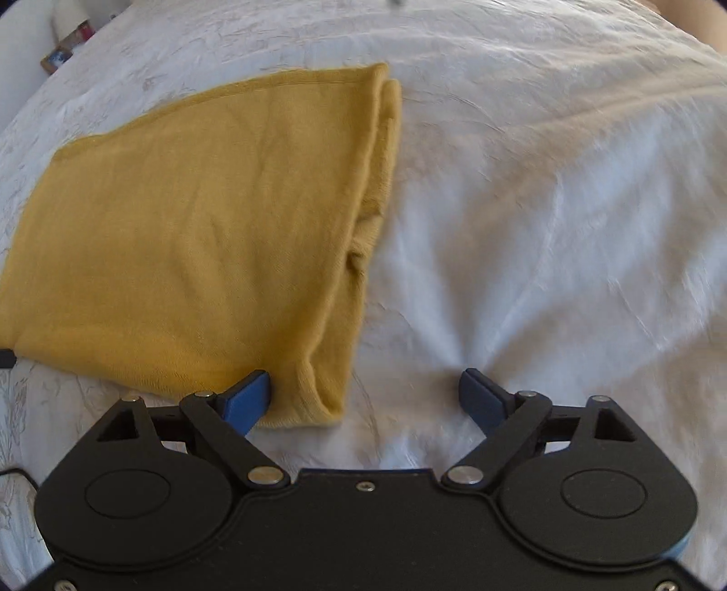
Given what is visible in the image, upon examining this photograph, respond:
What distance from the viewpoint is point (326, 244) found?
16.3 centimetres

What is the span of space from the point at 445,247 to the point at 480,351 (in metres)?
0.05

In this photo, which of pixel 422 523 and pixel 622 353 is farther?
pixel 622 353

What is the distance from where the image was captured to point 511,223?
0.15 metres

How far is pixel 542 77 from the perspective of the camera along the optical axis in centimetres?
19.7

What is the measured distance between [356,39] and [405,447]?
330 mm

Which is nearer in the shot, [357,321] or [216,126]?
[357,321]

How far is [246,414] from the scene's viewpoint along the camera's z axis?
103 millimetres

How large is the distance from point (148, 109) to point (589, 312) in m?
0.41

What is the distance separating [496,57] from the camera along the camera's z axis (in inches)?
8.61

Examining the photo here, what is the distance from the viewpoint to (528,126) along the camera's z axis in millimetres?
180

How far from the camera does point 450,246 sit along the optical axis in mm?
159

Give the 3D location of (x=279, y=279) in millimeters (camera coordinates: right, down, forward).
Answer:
(-43, -10, 158)

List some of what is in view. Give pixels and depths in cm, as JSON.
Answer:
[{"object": "garment", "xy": [181, 237], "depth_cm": 17.4}, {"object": "white embroidered bedspread", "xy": [545, 204], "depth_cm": 15.1}]

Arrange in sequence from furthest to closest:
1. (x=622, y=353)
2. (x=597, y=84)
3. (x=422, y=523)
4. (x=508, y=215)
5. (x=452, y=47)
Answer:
(x=452, y=47) → (x=597, y=84) → (x=508, y=215) → (x=622, y=353) → (x=422, y=523)

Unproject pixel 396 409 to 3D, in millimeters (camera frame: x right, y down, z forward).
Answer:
(11, 46, 135)

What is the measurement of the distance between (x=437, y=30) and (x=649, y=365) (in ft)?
1.09

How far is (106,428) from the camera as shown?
0.06 m
